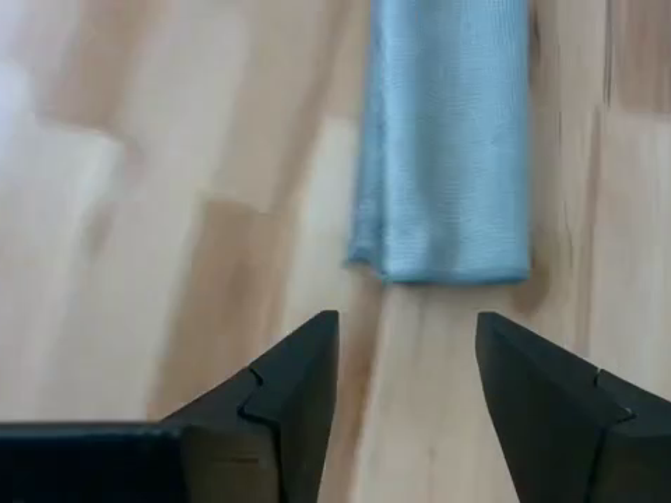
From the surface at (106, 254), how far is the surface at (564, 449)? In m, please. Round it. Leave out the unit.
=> 0.19
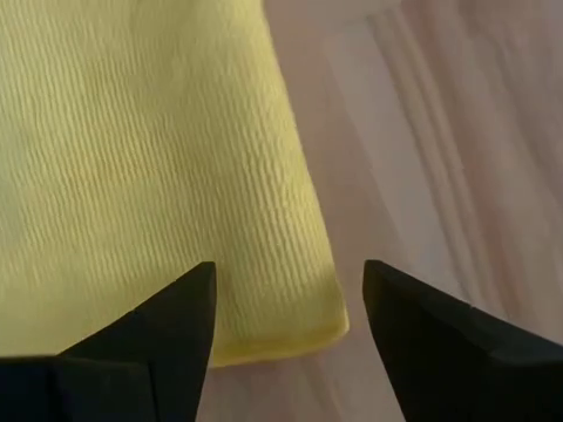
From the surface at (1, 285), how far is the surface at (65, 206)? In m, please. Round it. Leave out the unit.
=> 0.03
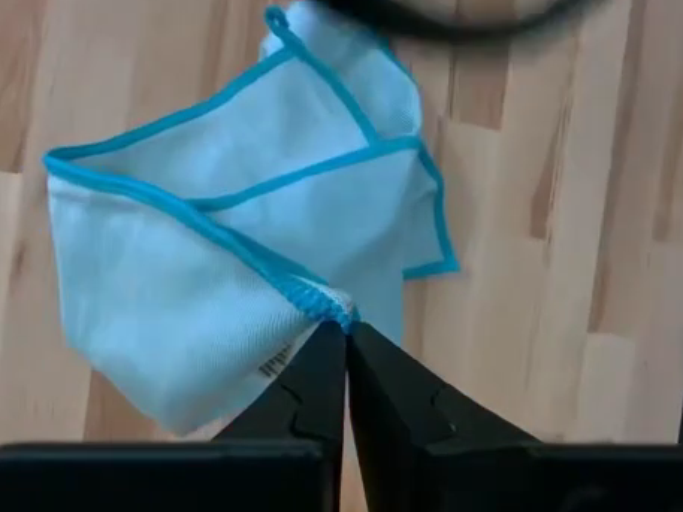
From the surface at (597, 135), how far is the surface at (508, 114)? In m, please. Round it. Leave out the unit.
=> 0.07
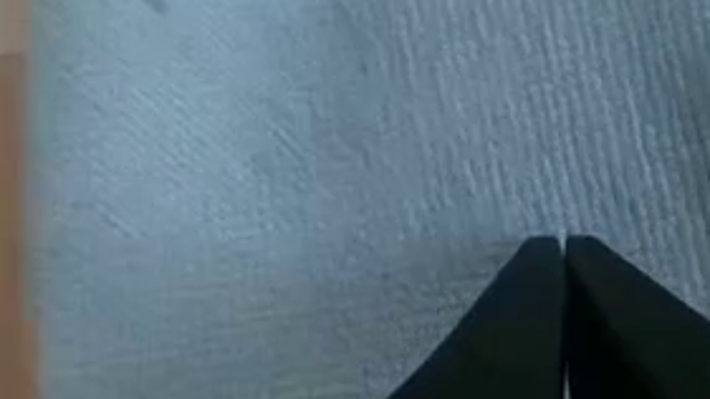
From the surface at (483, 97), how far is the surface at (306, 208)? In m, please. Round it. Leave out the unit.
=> 0.03
